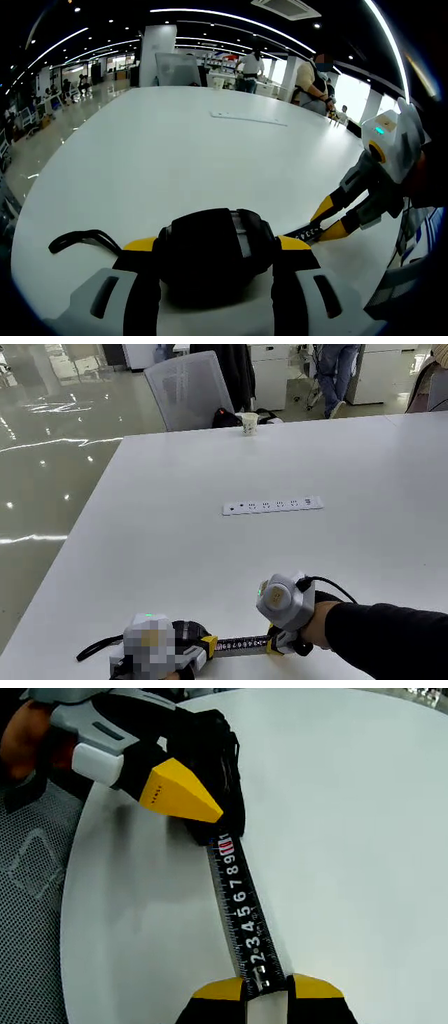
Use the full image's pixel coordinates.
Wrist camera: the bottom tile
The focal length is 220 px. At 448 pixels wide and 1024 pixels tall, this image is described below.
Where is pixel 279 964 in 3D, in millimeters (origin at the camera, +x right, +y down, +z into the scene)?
(28, 59, 105)

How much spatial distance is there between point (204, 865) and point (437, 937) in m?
0.200

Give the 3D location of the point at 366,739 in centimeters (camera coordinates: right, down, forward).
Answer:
(19.4, -17.5, 23.6)

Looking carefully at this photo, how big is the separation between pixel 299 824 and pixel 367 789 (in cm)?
9.5

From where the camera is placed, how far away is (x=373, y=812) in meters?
0.170

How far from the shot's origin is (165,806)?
0.127 meters

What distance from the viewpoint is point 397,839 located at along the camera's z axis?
151 mm

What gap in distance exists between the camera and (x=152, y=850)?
0.188 metres

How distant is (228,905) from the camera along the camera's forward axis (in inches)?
5.08

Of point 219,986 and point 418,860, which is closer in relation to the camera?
point 219,986

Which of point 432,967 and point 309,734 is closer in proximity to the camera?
point 432,967

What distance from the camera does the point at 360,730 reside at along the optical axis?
9.89 inches

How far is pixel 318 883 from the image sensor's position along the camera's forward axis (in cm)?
14.6

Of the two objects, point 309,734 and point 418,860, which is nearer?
point 418,860

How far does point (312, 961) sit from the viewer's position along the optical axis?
4.74 inches

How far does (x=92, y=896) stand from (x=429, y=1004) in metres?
0.297

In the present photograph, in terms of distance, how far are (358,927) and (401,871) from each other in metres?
0.066

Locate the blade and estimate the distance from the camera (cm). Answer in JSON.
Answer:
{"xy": [246, 916], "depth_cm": 12.2}
